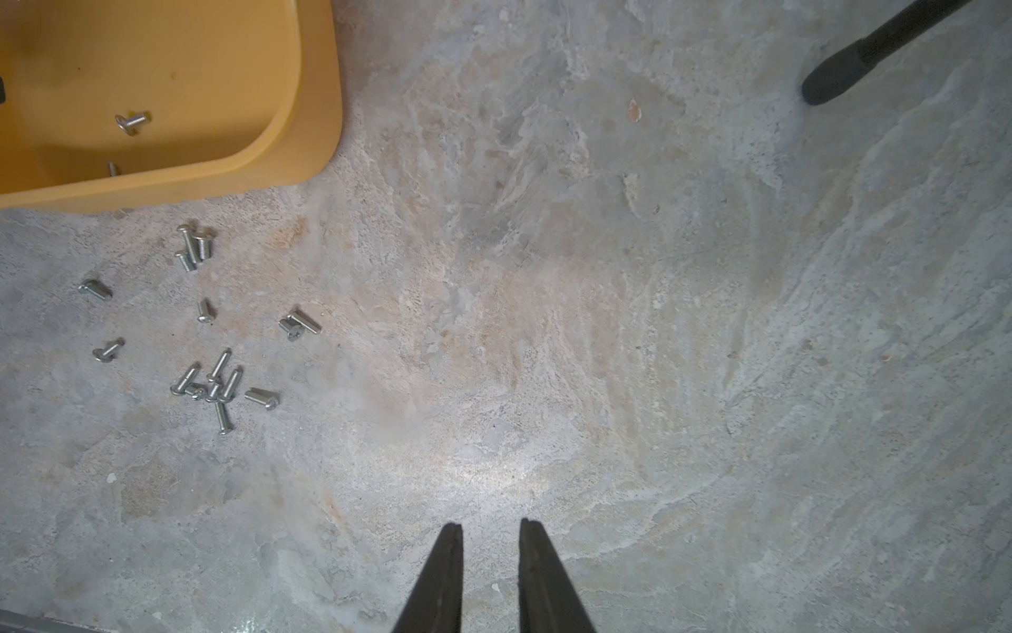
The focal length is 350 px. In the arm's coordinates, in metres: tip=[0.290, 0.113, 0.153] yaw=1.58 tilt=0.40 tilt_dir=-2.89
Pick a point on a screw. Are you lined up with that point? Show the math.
Screw: pixel (103, 354)
Where the gripper would land: (515, 400)
Offset right in the image ≈ -0.307 m
Offset up in the image ≈ 0.025 m
Image right, in the arm's axes = (cos(yaw), sin(yaw)) = (cos(1.58), sin(1.58)) = (-0.009, 1.000)
Image up, in the arm's axes = (-sin(yaw), cos(yaw)) = (-1.000, -0.009)
Move = offset right · image right + offset up · image up = -0.307 · (-0.009, 1.000) + 0.025 · (-1.000, -0.009) = (-0.022, -0.307) m
Goal = tip + move = (0.290, 0.113) + (-0.022, -0.307) = (0.268, -0.194) m
Length of the move = √((-0.022)² + (-0.307)²) = 0.308 m
Lined up (within 0.02 m)? 0.308 ≥ 0.02, so no
